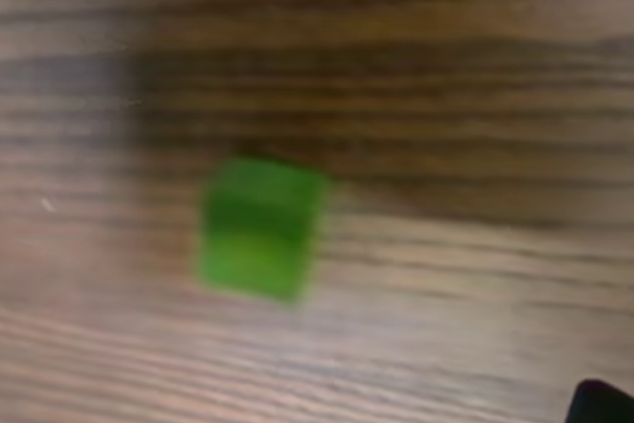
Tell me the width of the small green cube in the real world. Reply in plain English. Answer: I'd say 2.8 cm.
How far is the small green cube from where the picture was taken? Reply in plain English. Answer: 14.0 cm or so.
